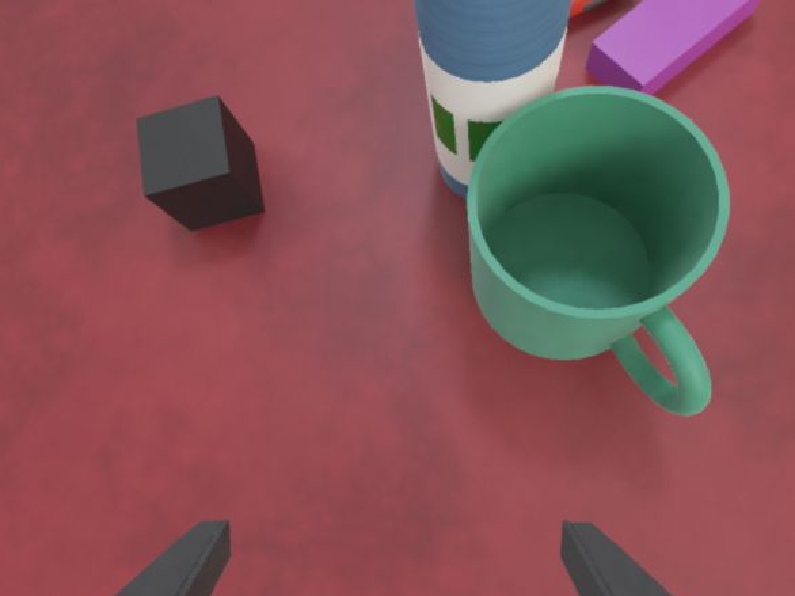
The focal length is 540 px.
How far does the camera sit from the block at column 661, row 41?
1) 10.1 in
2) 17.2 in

1

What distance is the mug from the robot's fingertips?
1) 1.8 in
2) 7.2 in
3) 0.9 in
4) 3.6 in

2

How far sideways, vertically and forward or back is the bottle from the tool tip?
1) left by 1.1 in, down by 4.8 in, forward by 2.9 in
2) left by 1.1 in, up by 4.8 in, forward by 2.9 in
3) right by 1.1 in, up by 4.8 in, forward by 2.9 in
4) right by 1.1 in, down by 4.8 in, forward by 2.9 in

3

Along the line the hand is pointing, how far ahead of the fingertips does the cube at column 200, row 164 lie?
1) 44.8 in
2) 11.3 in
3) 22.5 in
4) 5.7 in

4

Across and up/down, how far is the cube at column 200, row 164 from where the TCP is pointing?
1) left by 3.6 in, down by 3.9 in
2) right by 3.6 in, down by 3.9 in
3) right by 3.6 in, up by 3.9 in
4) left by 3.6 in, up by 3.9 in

4

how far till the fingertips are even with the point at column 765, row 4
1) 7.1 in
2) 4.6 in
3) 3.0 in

1

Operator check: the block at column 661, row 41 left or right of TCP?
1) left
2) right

2

